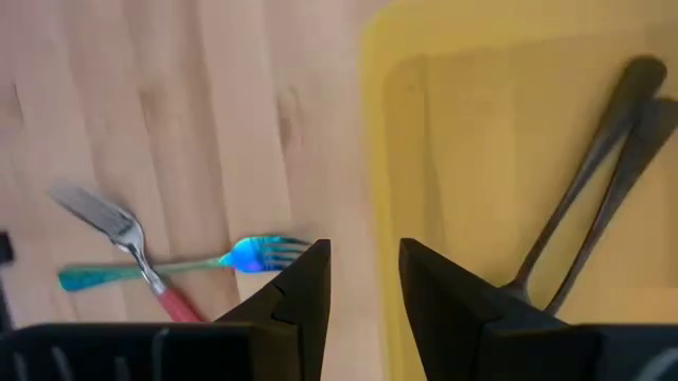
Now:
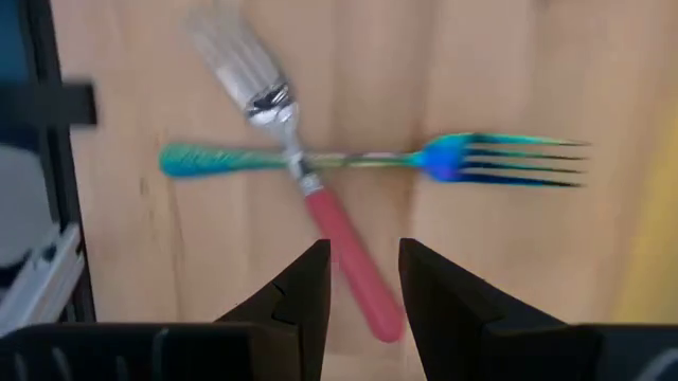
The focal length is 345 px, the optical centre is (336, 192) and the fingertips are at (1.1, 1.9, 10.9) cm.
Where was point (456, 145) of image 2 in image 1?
[252, 245]
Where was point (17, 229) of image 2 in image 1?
out of view
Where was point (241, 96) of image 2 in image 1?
[107, 231]
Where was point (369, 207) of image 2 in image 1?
[205, 297]
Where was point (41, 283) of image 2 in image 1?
out of view
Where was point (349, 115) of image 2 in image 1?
[180, 230]
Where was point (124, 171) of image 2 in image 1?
[38, 291]
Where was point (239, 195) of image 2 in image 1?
[117, 298]
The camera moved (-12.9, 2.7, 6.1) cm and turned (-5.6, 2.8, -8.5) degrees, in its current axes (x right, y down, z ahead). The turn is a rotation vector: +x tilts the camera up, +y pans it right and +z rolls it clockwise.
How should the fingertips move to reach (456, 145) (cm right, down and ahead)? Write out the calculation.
Same point in image 1: (252, 245)
Lens distortion: small
With the camera's turn undone = (252, 245) rotated by (5.6, -2.8, 8.5) degrees = (230, 197)
Disparity in x = 230 − 456 = -226 px
Pixels from centre = 230 − 336 = -106 px
Depth = (focal length × move right − pixels from centre × move ahead) ÷ disparity = (345 × (-12.9) − (-106) × 6.1) ÷ (-226) = (-4450.5 − (-646.6)) ÷ (-226) = -3803.9 ÷ (-226) = 16.8 cm
Right of the camera = (x − centre x) × depth ÷ focal length = (456 − 336) × 16.8 ÷ 345 = 5.8 cm
Down from the camera = (y − centre y) × depth ÷ focal length = (145 − 192) × 16.8 ÷ 345 = -2.3 cm
Offset = (right, down, depth) − fingertips = (5.8, -2.3, 16.8) − (1.1, 1.9, 10.9) = (4.7, -4.2, 5.9) cm
If I closed now, would that point be between the fingertips? no
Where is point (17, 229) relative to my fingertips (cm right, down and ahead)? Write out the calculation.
Same point in image 1: out of view, so can't triangulate
Depth ≈ 20.1 cm
Right of the camera ≈ -18.8 cm
Down from the camera ≈ 2.2 cm
Offset = (right, down, depth) − fingertips = (-18.8, 2.2, 20.1) − (1.1, 1.9, 10.9) = (-19.9, 0.3, 9.2) cm
If I closed now, would that point be between the fingertips? no
